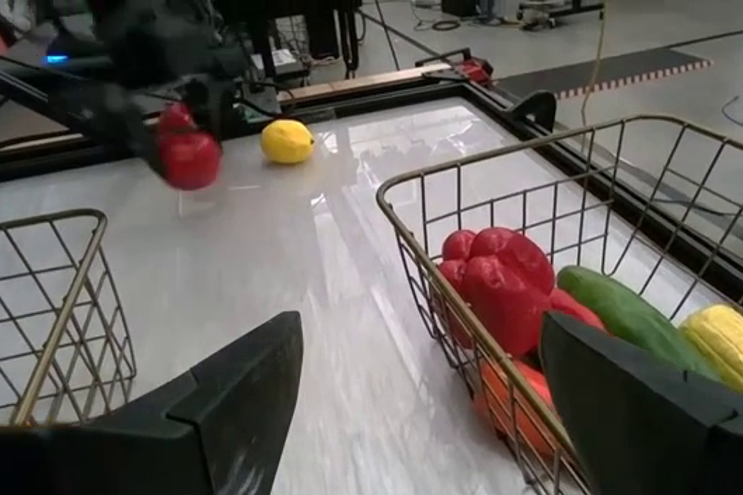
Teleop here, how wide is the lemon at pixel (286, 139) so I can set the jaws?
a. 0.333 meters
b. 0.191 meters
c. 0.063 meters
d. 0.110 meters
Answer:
c
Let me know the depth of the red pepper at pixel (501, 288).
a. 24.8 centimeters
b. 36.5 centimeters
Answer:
a
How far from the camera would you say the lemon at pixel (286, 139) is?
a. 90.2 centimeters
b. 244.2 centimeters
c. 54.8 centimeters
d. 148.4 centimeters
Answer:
c
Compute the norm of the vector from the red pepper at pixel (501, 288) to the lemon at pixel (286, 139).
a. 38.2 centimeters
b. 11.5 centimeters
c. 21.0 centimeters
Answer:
a
